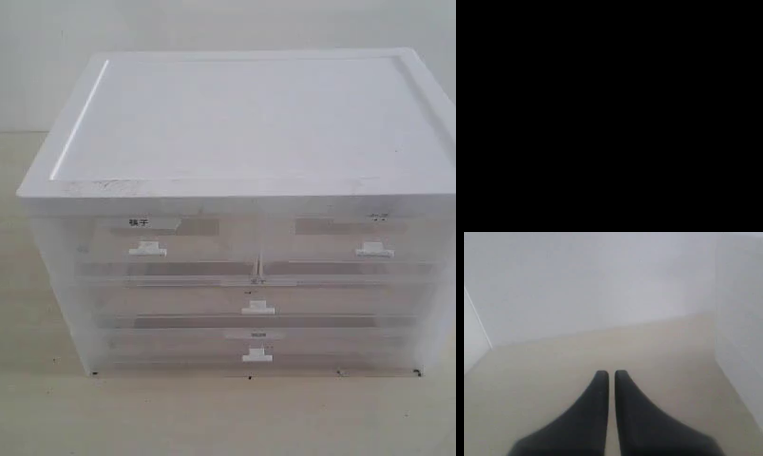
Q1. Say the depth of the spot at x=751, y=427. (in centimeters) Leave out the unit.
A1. 31

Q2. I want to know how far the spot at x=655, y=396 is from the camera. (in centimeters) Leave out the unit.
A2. 39

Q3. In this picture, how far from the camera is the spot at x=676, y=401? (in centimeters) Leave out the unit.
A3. 37

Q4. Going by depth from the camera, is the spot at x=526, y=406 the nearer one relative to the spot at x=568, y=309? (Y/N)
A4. Y

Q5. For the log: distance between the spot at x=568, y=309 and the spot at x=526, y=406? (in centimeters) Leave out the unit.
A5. 30

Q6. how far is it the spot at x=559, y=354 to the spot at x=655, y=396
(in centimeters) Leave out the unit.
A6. 29

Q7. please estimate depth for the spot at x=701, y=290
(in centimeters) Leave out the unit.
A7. 62

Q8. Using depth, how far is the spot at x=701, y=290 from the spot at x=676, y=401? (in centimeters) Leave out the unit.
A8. 36

